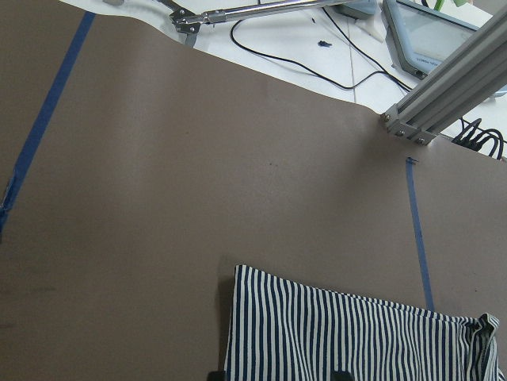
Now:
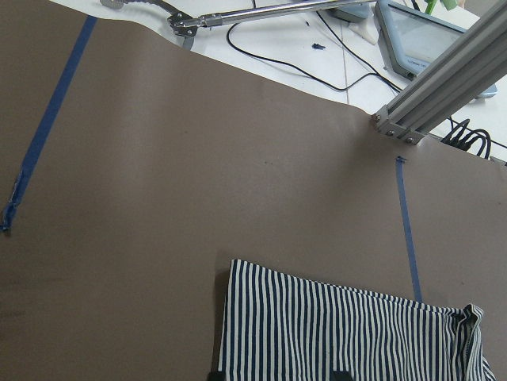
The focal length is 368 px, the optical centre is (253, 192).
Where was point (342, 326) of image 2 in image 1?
[351, 335]
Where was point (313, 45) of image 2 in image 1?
[319, 43]
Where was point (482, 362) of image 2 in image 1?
[498, 374]
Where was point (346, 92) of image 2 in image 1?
[353, 91]
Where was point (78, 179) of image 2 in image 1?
[74, 182]
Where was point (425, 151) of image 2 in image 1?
[436, 152]
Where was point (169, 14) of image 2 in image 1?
[171, 11]
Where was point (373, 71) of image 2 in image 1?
[381, 69]
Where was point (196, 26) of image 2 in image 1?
[198, 23]
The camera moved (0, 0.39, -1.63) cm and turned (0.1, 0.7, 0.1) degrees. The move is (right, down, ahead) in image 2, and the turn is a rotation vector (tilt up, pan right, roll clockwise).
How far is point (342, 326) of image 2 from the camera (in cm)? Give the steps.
Same point in image 1: (351, 335)
Lens distortion: small
Corrected for the turn = (351, 335) rotated by (-0.1, -0.7, -0.1) degrees = (347, 335)
Shift in y = 335 - 326 = 9 px, too small to triangulate
Depth by eye ≈ 34.7 cm
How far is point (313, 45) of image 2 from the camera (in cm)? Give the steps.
Same point in image 1: (319, 43)
Lens distortion: small
Corrected for the turn = (319, 43) rotated by (-0.1, -0.7, -0.1) degrees = (314, 44)
Shift in x = 314 - 313 = 1 px, too small to triangulate
Depth by eye ≈ 70.8 cm
